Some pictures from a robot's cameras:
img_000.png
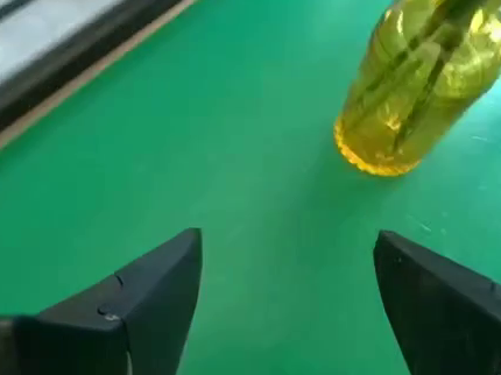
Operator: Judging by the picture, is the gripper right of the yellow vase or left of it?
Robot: left
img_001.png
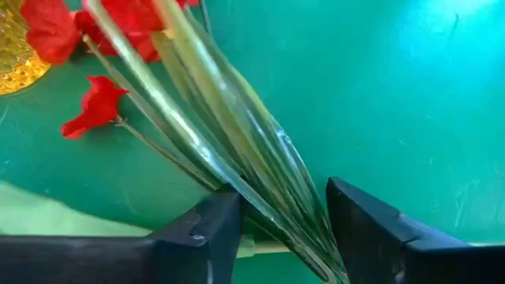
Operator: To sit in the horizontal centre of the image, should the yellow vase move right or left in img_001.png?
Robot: right
